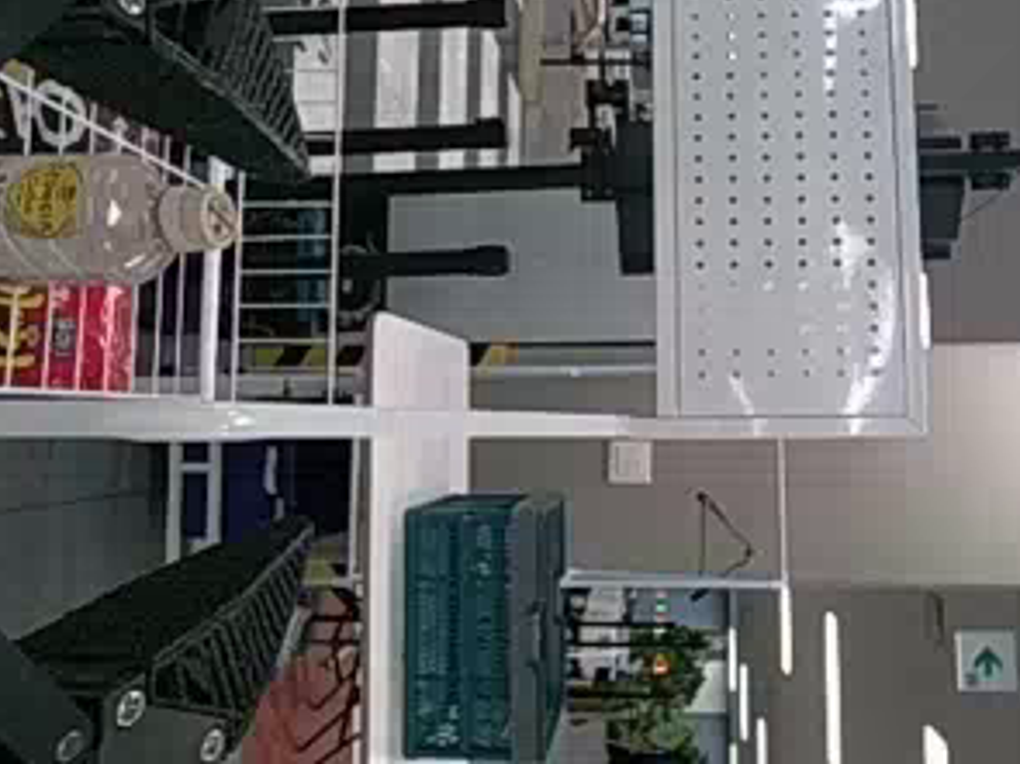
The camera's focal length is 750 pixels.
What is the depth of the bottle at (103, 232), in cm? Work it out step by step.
True size ≈ 5.4 cm
Edge pixels: (103, 157), (103, 281)
Size in pixels = 281 - 157 = 124 px
Depth = focal length × true size / size in pixels = 750 × 5.4 / 124 = 32.7 cm
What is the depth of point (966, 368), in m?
2.16
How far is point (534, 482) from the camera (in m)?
2.23
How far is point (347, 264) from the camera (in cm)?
184.3
